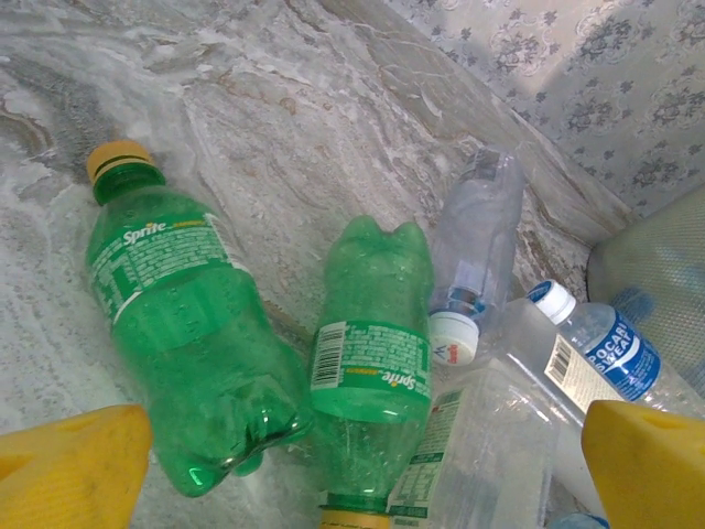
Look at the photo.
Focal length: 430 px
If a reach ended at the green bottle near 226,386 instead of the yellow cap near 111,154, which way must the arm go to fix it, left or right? left
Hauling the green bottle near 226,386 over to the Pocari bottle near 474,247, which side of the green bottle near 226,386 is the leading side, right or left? right
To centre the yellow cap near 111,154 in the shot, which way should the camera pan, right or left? left
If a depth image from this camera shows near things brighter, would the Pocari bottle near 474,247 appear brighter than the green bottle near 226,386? no
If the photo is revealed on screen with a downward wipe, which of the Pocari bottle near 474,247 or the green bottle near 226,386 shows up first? the Pocari bottle
